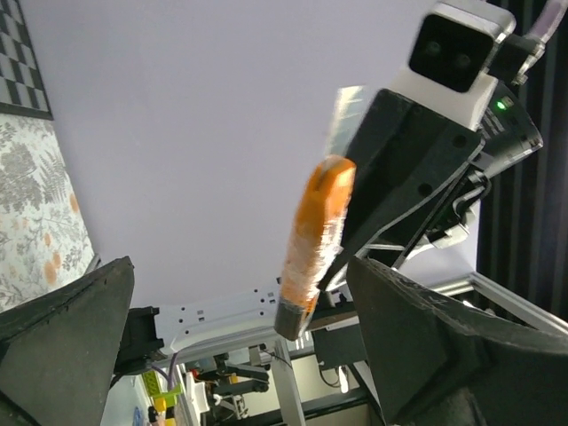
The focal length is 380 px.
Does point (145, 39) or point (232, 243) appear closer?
point (145, 39)

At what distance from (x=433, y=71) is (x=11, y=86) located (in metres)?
0.561

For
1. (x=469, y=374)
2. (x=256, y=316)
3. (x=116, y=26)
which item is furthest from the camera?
(x=116, y=26)

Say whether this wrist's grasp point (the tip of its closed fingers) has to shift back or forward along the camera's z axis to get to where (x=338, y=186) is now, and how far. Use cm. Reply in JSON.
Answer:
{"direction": "back", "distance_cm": 3.3}

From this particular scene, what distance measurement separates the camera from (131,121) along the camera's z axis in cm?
75.5

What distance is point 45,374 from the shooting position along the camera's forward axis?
0.254 feet

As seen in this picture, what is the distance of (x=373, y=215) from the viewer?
0.718ft

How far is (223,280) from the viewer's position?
90.5cm

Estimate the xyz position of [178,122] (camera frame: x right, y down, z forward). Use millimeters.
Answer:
(-220, -189, 779)

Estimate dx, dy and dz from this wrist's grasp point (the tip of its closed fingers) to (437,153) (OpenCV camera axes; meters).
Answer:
(0.101, -0.054, 0.073)

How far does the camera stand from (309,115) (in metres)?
0.845

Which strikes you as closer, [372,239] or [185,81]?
[372,239]

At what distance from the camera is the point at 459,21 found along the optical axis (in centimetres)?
20.9

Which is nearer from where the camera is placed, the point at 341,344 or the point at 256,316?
the point at 256,316

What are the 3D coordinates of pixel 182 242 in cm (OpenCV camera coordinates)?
(-23.3, 6.8, 85.4)

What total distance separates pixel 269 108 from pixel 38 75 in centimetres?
44.0

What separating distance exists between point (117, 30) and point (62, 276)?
0.470 meters

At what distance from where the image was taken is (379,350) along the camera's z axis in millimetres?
122

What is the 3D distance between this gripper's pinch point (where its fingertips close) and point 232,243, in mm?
745

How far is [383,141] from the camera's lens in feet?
0.749

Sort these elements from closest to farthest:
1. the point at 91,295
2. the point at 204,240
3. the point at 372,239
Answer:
1. the point at 91,295
2. the point at 372,239
3. the point at 204,240

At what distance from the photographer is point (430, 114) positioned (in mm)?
231

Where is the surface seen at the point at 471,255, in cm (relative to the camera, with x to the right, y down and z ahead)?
(50.1, 11.4, 106.7)

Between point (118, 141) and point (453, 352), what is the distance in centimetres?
79.6

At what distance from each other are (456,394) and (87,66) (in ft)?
2.685

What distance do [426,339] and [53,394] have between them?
0.282 feet

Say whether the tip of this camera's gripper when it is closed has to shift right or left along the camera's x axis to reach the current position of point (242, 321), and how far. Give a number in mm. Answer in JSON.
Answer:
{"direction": "left", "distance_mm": 43}
